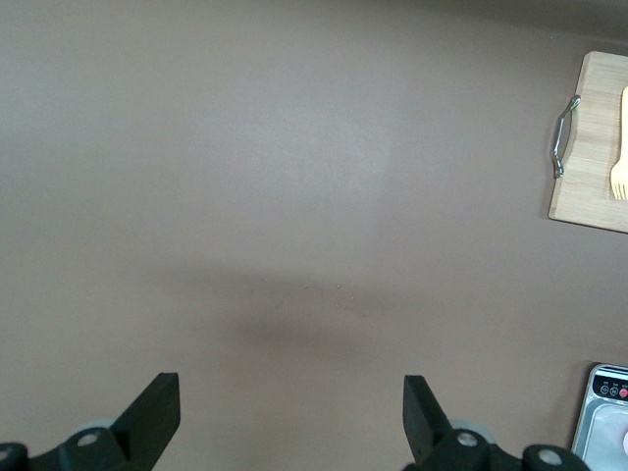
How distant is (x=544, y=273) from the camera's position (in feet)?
1.874

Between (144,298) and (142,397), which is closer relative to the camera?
(142,397)

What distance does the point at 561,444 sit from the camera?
1.946 feet

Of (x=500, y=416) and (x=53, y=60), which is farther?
(x=500, y=416)

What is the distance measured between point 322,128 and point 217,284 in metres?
0.277

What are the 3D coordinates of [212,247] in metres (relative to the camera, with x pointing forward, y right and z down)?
(0.564, -0.155, 0.012)

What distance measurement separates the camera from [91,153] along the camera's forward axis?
0.551m

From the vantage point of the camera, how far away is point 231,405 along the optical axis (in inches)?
23.00

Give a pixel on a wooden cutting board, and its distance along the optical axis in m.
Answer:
(589, 157), 0.554 m

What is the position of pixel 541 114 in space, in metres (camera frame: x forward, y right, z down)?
(0.550, 0.327, -0.183)

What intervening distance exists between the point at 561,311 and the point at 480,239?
0.170 m

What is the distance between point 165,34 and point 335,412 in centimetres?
61.2

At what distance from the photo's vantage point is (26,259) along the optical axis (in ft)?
1.847

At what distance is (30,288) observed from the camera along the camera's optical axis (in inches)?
22.32

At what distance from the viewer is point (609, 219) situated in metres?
0.563

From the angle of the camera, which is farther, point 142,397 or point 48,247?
point 48,247

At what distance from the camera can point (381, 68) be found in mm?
543

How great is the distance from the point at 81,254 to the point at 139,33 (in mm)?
332
